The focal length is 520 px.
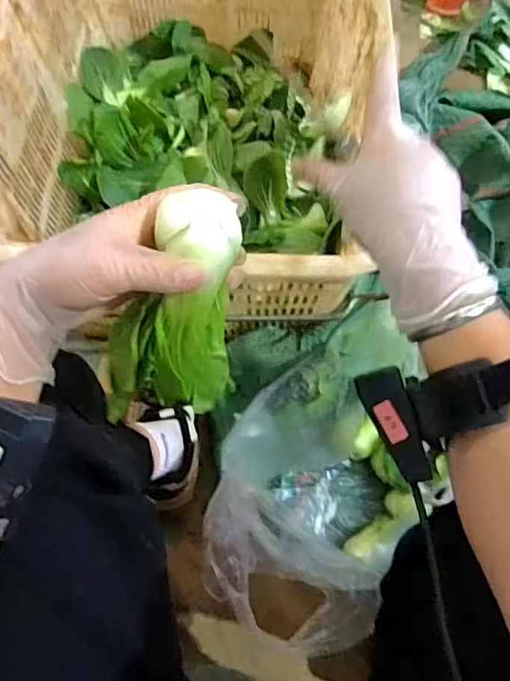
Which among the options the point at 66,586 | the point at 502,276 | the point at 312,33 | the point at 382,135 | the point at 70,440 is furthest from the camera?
the point at 312,33

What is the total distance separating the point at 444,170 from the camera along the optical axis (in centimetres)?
33.2

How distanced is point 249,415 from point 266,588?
23.3 centimetres

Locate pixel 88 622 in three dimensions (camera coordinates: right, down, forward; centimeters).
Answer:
(-11.3, 19.0, 36.7)

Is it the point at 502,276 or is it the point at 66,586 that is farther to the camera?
the point at 502,276

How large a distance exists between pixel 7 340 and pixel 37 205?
48.5 centimetres

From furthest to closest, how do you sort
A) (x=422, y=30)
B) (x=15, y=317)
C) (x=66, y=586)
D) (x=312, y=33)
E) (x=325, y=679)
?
(x=422, y=30) > (x=312, y=33) > (x=325, y=679) > (x=66, y=586) > (x=15, y=317)

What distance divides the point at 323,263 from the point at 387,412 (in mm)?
204

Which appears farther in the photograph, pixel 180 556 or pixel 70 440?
pixel 180 556

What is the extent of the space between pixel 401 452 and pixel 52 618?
25.3 centimetres

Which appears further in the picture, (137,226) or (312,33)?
(312,33)

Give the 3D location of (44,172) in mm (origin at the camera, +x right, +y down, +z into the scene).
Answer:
(-301, -240, 723)

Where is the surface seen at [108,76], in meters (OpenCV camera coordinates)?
(-0.243, -0.437, 0.830)

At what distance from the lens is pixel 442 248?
30.7 centimetres

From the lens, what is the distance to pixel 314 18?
926 millimetres

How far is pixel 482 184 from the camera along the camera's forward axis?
880 millimetres

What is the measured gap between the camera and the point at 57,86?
0.740 meters

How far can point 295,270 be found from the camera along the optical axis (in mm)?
493

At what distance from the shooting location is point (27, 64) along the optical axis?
641mm

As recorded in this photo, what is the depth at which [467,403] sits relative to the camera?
29.2 centimetres

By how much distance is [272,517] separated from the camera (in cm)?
69.3

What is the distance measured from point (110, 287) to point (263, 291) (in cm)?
44.1

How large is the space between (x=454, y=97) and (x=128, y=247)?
872 millimetres
